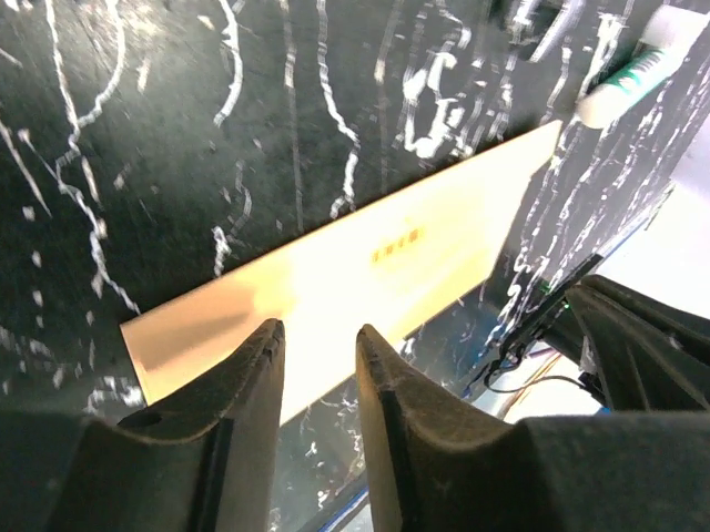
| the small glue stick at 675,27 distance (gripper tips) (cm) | 26.0 |
